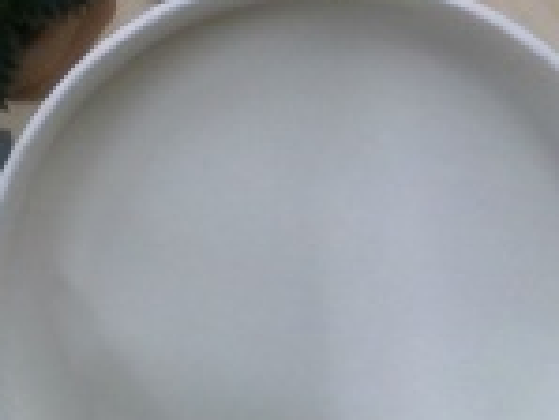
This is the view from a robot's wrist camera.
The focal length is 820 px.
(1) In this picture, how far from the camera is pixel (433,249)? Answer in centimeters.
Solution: Looks like 7.7 cm.
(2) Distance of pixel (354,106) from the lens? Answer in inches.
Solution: The depth is 3.0 in.
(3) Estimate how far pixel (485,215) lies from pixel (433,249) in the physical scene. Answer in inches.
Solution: Looks like 0.2 in.
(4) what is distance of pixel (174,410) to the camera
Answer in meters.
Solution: It's 0.076 m away.
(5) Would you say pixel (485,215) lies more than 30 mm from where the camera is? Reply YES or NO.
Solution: YES.
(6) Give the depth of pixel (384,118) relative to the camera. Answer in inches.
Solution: Approximately 3.0 in.
